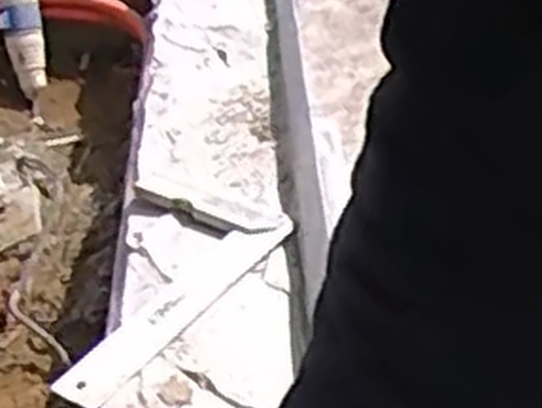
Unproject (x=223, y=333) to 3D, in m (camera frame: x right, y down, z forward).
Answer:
(-0.035, 0.095, 0.781)

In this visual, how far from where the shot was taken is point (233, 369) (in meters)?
0.741

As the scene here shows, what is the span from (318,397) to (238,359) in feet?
1.487

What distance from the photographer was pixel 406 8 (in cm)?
30.8

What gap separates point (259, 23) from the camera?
1269 millimetres

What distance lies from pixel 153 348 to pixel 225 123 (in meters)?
0.360

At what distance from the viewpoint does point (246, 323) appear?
791mm

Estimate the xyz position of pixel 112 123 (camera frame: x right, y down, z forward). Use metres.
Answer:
(-0.205, -0.103, 1.375)

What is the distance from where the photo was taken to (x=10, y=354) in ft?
3.157

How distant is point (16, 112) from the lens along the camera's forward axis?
149.1cm

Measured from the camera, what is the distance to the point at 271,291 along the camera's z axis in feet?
2.694

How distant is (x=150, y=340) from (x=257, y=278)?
0.107 metres

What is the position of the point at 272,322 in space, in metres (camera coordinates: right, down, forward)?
(0.001, 0.087, 0.791)

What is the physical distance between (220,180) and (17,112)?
619 mm

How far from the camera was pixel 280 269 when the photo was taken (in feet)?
2.762

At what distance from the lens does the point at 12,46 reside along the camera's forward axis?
1.460 m
